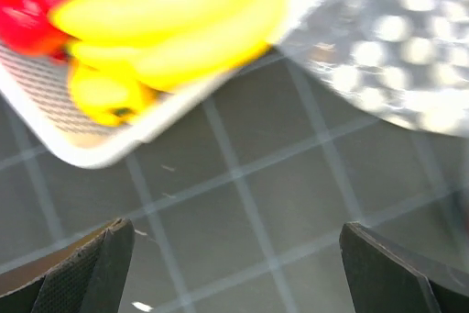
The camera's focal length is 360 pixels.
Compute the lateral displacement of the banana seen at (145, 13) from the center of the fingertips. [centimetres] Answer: 6.4 cm to the left, more or less.
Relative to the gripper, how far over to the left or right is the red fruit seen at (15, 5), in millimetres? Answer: About 187 mm to the left, I think.
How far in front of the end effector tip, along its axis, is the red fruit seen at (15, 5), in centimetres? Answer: About 22.6 cm.
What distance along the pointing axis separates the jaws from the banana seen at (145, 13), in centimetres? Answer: About 16.8 cm.
